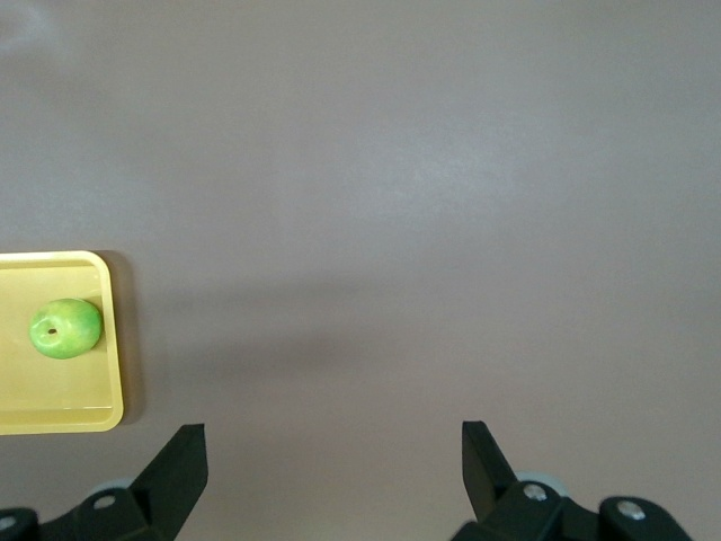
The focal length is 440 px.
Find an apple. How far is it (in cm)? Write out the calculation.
Position in the image: (65, 329)
Edge pixels: (65, 299), (65, 358)
Span in pixels = 358 − 299 = 59 px
Actual span ≈ 8.0 cm
Distance = focal length × actual span ÷ span in pixels = 440 × 8.0 ÷ 59 = 59.7 cm
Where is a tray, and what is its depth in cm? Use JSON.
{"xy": [70, 396], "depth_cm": 64.9}
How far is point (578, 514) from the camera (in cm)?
10.3
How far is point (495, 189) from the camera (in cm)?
60.4
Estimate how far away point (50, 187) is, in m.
0.615
